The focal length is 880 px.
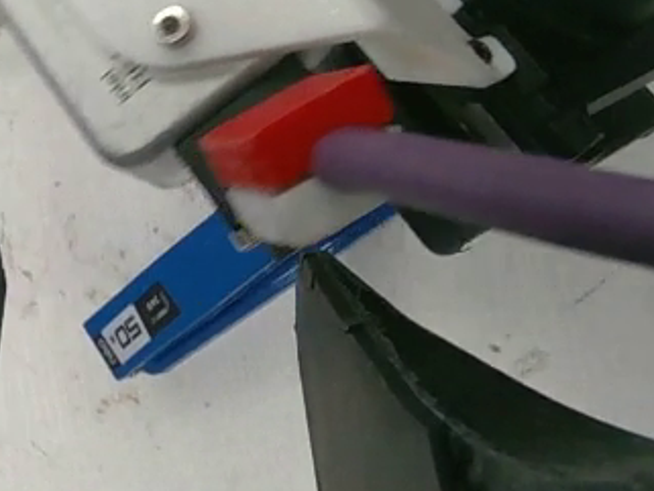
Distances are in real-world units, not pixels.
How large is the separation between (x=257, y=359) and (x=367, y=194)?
0.231m

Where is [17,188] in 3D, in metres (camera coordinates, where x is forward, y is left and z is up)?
(0.334, 0.122, 0.022)

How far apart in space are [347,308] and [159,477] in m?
0.241

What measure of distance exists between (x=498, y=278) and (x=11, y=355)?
187mm

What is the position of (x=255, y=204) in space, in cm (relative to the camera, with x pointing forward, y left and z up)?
(10.5, 0.9, 0.5)

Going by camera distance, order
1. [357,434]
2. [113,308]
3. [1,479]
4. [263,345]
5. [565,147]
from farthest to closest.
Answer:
[1,479], [263,345], [113,308], [565,147], [357,434]

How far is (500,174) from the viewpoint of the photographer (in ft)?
0.262

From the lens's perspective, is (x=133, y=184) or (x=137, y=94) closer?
(x=137, y=94)

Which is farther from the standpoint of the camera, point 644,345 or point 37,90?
point 37,90

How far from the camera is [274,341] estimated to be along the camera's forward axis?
1.042 feet

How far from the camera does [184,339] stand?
0.954 feet

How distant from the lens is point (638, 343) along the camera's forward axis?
0.293 metres

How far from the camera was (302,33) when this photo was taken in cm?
11.7

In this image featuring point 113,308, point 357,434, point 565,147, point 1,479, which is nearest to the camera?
point 357,434

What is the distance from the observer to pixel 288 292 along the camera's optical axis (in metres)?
0.315

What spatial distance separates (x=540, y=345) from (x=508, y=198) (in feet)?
0.750

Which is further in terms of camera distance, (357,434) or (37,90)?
(37,90)

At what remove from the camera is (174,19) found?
11.9cm

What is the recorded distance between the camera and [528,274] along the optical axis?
0.976 ft

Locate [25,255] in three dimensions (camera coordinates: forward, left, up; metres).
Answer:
(0.336, 0.119, -0.005)

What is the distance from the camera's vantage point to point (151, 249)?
0.325m

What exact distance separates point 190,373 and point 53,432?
6.4 cm

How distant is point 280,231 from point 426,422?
0.110 feet
